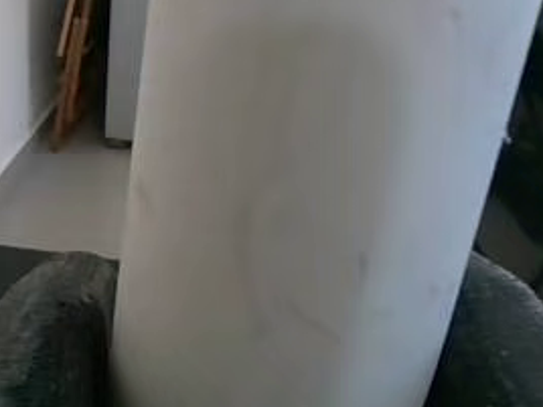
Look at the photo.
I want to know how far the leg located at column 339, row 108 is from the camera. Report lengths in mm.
58

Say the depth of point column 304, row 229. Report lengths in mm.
59

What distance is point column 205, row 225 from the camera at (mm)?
61

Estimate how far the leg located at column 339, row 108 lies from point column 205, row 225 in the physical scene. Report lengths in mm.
13

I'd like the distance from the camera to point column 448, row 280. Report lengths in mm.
66

